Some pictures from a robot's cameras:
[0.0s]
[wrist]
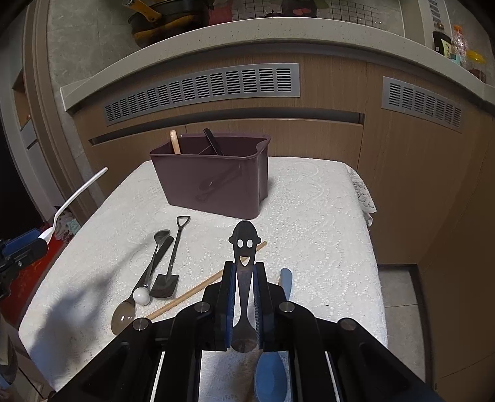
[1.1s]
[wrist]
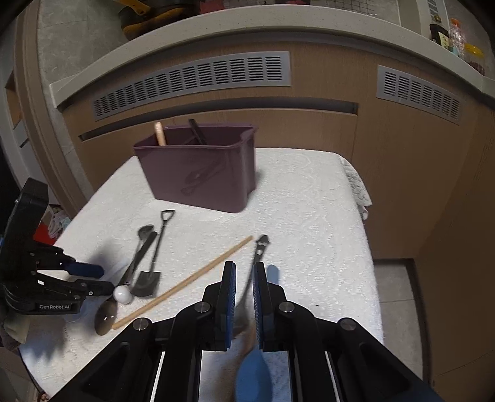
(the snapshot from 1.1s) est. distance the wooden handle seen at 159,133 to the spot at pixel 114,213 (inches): 6.6
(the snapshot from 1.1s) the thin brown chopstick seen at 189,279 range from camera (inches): 8.1
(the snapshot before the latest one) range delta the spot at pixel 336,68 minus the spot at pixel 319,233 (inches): 2.4
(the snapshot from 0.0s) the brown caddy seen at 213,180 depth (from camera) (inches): 11.2
